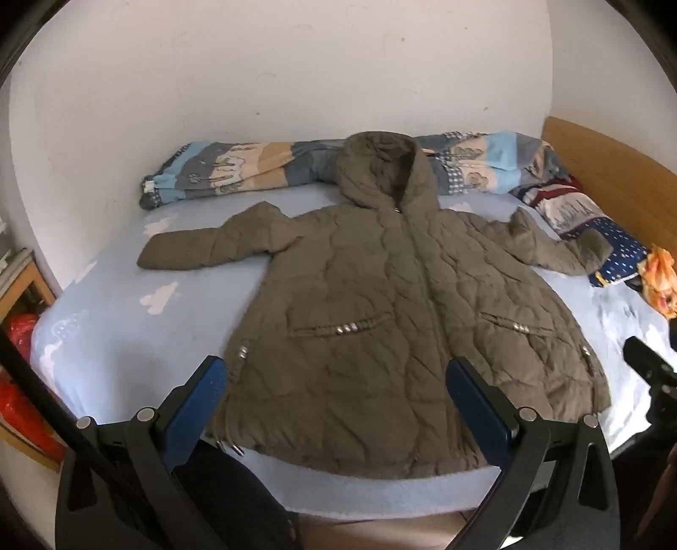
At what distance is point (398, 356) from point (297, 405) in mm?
134

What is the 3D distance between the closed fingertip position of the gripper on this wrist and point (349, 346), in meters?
0.195

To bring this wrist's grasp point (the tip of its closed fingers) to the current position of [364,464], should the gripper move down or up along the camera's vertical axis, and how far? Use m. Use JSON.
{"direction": "down", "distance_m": 0.145}

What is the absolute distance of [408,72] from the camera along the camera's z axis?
0.910 m

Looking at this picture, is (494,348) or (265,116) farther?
(265,116)

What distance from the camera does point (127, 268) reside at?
52.6 centimetres

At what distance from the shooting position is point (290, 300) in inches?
14.89

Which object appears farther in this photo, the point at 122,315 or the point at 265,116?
the point at 265,116

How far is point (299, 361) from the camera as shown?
0.304m

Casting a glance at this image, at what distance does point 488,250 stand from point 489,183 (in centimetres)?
46.4

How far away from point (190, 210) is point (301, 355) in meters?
0.743

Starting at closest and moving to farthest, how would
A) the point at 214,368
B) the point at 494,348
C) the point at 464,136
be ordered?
1. the point at 214,368
2. the point at 494,348
3. the point at 464,136

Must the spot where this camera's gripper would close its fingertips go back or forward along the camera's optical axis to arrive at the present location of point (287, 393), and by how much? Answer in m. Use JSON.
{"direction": "forward", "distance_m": 0.141}

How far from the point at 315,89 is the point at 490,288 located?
46.94 inches

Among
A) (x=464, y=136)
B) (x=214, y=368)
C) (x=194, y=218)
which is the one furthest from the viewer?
(x=464, y=136)

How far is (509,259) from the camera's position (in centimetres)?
44.7

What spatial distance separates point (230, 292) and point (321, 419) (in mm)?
297

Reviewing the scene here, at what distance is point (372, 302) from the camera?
14.67 inches

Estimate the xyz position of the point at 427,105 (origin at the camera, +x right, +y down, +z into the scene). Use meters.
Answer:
(0.449, -0.871, 1.011)

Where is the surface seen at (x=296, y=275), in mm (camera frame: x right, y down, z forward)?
(-65, -13, 422)

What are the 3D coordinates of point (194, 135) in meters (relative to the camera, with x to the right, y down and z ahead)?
(-0.795, -0.826, 1.128)

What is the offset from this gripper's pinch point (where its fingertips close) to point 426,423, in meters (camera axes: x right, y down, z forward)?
(0.097, 0.117, 0.109)

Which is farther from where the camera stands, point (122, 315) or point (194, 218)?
point (194, 218)

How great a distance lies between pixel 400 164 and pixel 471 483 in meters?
0.777

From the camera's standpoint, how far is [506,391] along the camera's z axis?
0.249m

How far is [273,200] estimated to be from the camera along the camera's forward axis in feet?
2.587

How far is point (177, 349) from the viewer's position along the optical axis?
1.150ft
